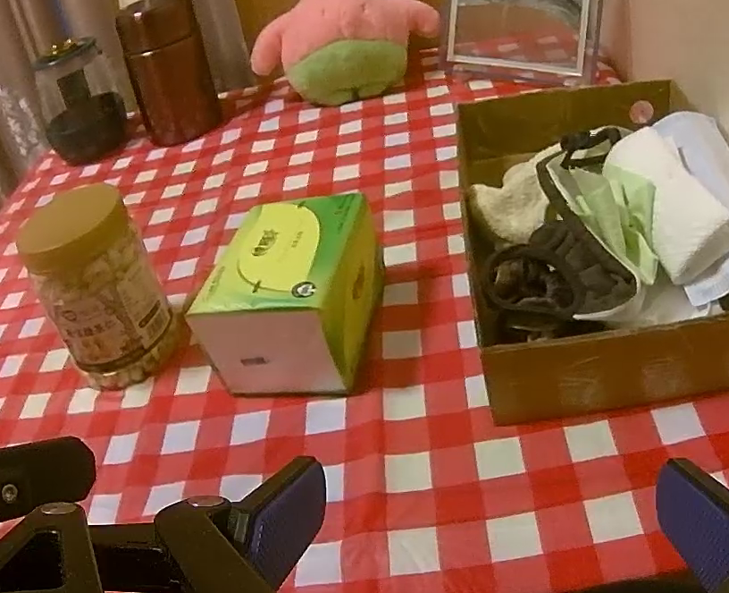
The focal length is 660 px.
Which has the larger distance to the camera, the spot at [228, 265] or the spot at [536, 142]?
Answer:
The spot at [536, 142], it's more distant.
Give me the range from the camera to the spot at [292, 100]. Roughly is fine.
Answer:
I'd say 86cm.
Any idea how far the spot at [292, 100] is from the spot at [541, 386]? Roughly is fine.
Answer:
Somewhere around 62cm.
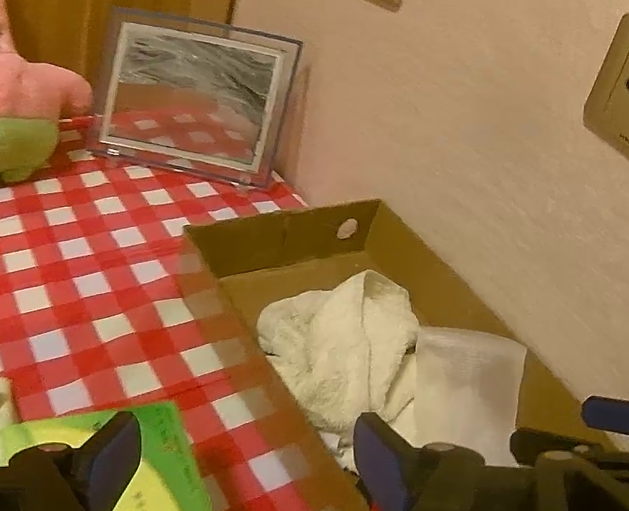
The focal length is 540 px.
Which has the larger distance to the camera, the spot at [571, 295] or the spot at [616, 64]?
Answer:
The spot at [571, 295], it's more distant.
Give me the range from the camera to the spot at [606, 70]. Roughly is fine.
Answer:
I'd say 32cm.
Any idea how far the spot at [616, 64] is from the spot at [494, 99]? Roughly is fine.
Answer:
Somewhere around 11cm.
